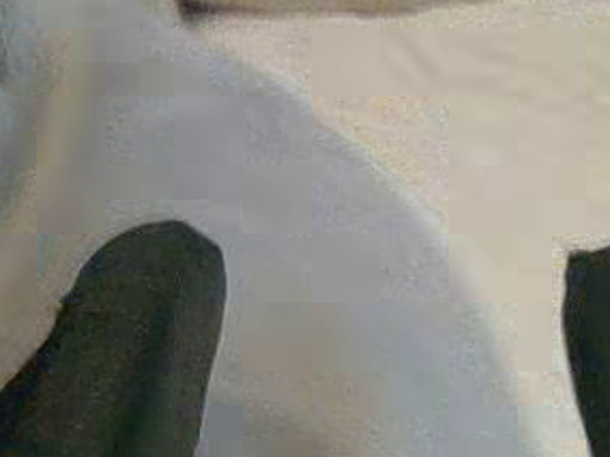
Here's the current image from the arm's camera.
Not the pixel distance, the real one: how far is the point at x=35, y=76 from the point at x=114, y=434?
Answer:
10.3 inches
The point at x=110, y=385 closer than the point at x=71, y=82? Write 1 for yes and 0 for no.
Answer:
1
distance camera the point at x=518, y=59
Answer:
It's about 35.8 inches away.
How far back from the lens is the point at x=187, y=305?
Answer:
3.3 inches from the camera.
Estimate how far from the lens the point at x=35, y=76 is.
Answer:
Approximately 12.1 inches.
